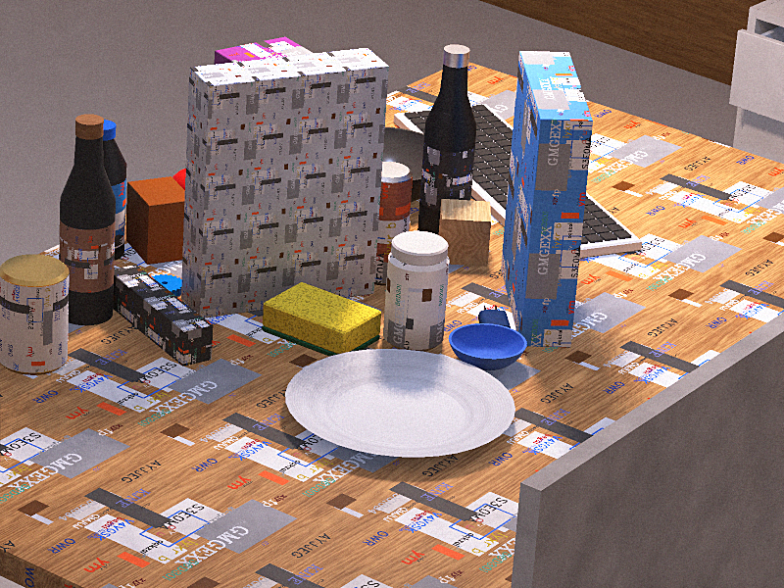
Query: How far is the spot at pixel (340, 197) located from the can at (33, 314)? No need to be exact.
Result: ~0.4 m.
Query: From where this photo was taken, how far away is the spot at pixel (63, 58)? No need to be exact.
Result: ~6.3 m.
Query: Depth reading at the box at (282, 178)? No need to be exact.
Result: ~3.4 m.
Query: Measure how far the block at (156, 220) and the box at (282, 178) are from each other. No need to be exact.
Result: ~0.2 m.
